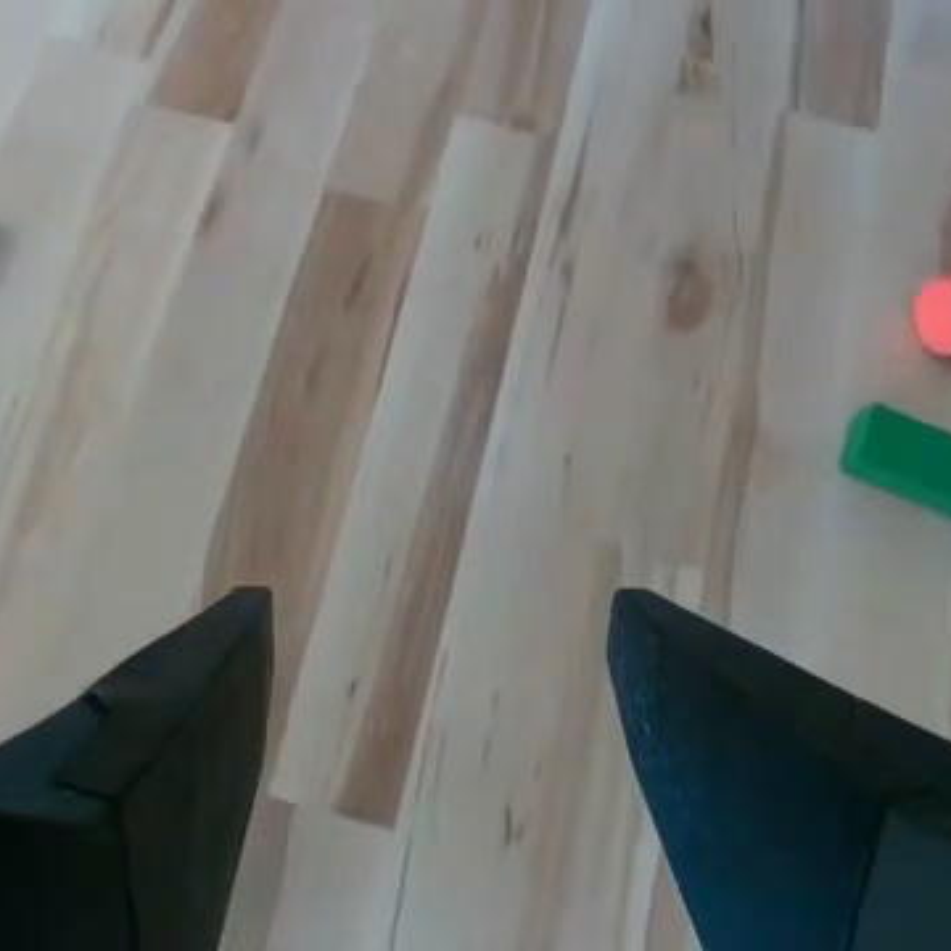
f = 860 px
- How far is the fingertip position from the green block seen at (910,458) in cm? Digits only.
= 27.7
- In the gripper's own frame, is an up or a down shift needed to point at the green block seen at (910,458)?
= down
